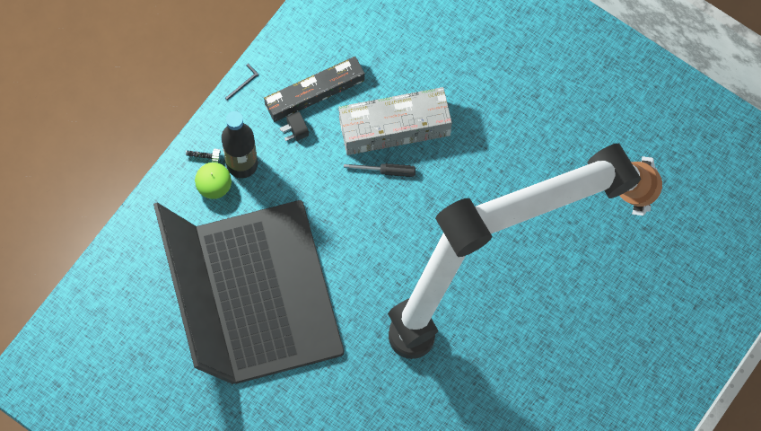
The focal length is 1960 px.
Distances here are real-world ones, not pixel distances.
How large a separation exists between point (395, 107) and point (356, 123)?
0.259ft

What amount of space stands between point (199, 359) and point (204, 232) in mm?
331

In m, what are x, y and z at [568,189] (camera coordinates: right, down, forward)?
(0.309, -0.042, 3.227)

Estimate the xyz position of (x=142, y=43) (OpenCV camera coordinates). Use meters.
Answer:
(-0.553, -0.399, 4.552)

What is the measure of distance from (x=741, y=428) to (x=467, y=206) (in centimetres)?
143.2

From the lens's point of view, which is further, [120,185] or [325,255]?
[120,185]

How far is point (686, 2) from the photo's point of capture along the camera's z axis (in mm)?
3573

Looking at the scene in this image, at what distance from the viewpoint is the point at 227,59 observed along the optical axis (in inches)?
178.77

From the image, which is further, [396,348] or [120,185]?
[120,185]

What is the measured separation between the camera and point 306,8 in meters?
3.807

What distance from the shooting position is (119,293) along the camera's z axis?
3623mm

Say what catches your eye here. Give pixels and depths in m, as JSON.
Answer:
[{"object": "laptop", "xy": [250, 292], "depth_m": 3.612}, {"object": "screwdriver", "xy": [388, 169], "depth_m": 3.683}]

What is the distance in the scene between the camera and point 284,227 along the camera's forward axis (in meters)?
3.653

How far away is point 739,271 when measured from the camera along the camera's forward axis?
11.961 feet

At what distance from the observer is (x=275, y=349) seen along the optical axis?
140.91 inches

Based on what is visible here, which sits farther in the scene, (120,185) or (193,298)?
(120,185)

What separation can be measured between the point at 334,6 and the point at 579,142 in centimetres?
54.4

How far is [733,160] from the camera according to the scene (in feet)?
12.189
